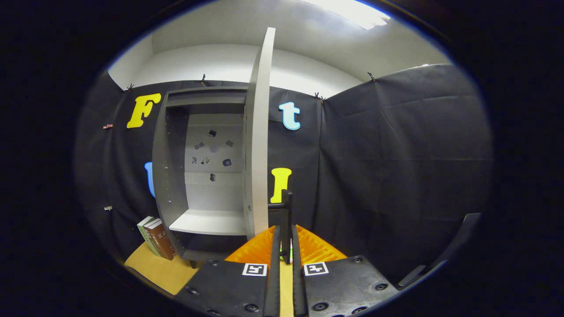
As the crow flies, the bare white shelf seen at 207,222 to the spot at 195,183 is 259 mm.
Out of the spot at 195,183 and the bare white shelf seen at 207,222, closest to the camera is the bare white shelf seen at 207,222.
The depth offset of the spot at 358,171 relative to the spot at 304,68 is -504 mm.
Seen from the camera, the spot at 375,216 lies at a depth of 844 mm.
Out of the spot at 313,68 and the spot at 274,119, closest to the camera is the spot at 274,119.
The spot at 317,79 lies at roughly 1616 mm from the camera.
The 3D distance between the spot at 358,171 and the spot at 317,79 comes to 1498 mm.
